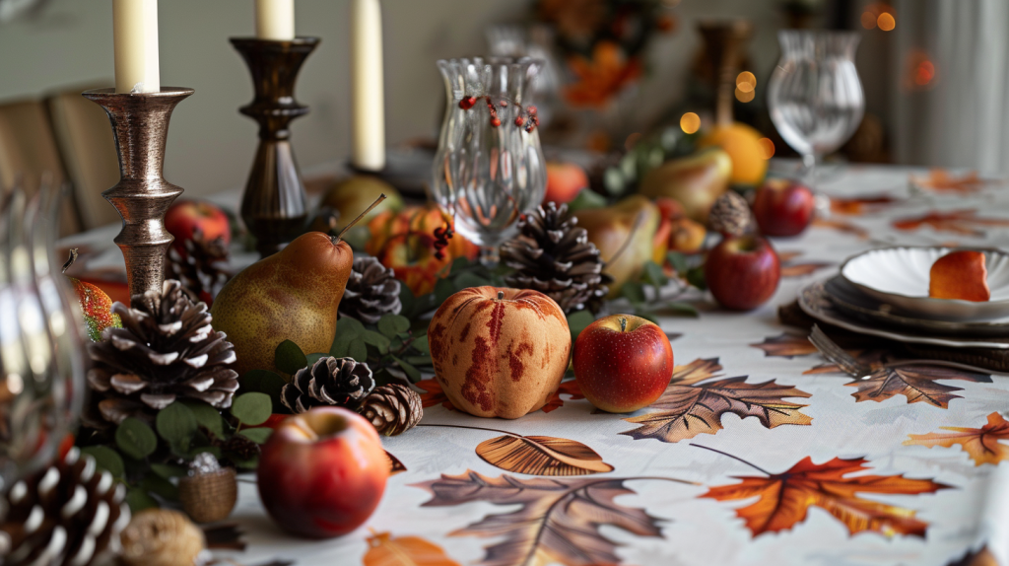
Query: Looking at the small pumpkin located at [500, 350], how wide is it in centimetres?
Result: 8.4
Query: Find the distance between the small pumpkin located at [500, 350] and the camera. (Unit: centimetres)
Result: 69.8
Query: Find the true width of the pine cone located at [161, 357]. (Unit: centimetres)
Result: 7.8
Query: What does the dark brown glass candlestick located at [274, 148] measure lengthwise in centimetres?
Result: 16.3
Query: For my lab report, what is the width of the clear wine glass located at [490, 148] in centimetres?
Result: 7.5
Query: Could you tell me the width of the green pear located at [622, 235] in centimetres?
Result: 6.2
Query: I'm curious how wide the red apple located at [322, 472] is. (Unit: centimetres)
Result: 6.7
